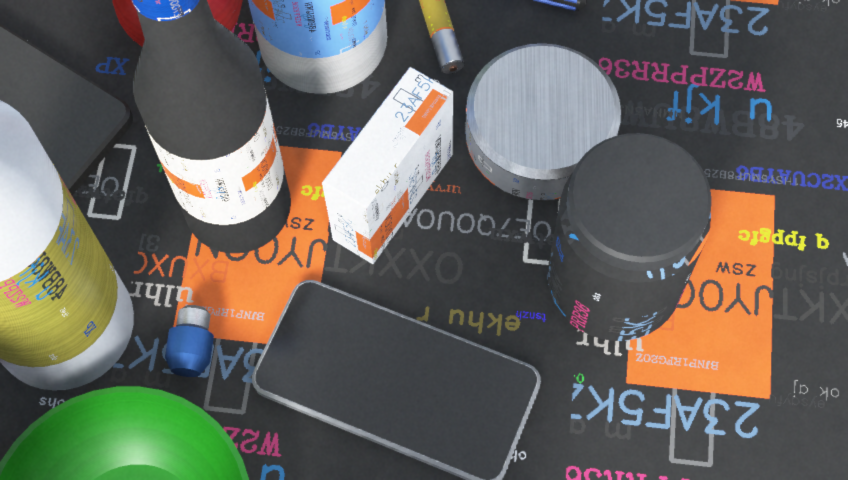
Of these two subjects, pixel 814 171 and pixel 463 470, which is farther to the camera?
pixel 814 171

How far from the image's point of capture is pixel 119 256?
0.759m

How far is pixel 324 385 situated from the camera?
71.9cm

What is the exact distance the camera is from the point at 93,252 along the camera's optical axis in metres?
0.659

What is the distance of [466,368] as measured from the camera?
2.368ft

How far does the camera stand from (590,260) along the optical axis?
2.145 ft

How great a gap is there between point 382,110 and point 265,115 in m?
0.071

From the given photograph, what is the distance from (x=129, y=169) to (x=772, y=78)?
374 millimetres

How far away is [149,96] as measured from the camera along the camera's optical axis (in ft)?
2.044

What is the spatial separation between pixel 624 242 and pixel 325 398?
18.4 centimetres

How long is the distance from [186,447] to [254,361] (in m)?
0.061

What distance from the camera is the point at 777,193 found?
76.8 cm

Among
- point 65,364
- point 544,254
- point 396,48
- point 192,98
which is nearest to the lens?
point 192,98

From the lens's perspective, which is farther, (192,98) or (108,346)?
(108,346)

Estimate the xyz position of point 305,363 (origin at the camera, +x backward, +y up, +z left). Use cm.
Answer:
(-72.4, -6.5, 6.2)

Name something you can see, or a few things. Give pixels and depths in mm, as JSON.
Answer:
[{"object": "plug", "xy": [190, 342], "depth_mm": 714}, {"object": "jar", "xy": [628, 236], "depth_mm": 639}]

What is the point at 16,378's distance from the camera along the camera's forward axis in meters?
0.732

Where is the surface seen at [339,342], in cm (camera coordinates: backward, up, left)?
(-72.9, -5.4, 4.5)
